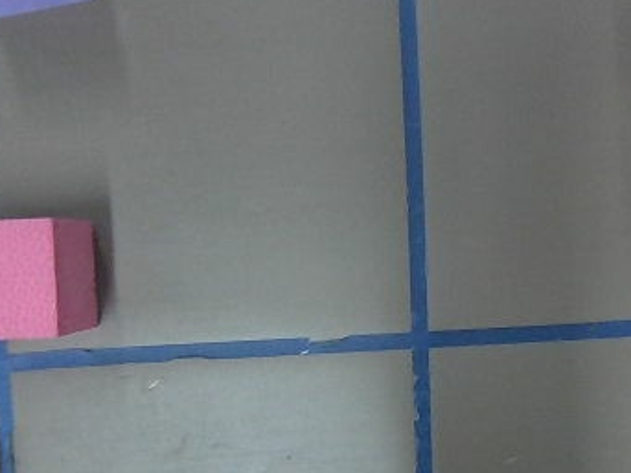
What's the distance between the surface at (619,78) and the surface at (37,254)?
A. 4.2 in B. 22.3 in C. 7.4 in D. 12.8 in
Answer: D. 12.8 in
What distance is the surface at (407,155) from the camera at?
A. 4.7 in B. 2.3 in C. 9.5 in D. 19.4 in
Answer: D. 19.4 in
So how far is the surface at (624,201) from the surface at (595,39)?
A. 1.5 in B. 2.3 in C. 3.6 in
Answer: C. 3.6 in
